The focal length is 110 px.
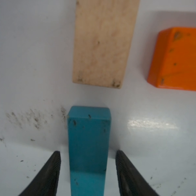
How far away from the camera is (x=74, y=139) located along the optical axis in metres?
0.076

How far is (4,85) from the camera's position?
7.7 centimetres

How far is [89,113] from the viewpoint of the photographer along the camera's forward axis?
0.076 meters

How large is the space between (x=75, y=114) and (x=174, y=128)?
0.076 m

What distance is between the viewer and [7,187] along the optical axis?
119mm

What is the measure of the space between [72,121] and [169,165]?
3.65 inches

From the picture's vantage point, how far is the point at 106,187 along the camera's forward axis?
0.115 metres

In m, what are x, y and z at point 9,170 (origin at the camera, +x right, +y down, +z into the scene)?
(-0.094, 0.071, 0.109)

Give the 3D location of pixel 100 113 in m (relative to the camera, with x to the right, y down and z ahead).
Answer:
(0.001, 0.010, 0.077)

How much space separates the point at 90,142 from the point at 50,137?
0.132 ft

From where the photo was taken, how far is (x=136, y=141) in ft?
0.308

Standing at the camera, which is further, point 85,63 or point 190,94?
point 190,94

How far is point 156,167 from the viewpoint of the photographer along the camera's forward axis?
104mm

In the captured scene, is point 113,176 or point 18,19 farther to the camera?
point 113,176

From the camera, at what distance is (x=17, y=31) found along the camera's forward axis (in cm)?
6.5

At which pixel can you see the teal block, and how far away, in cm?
(88,132), 7.5 cm

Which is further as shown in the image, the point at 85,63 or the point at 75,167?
the point at 75,167
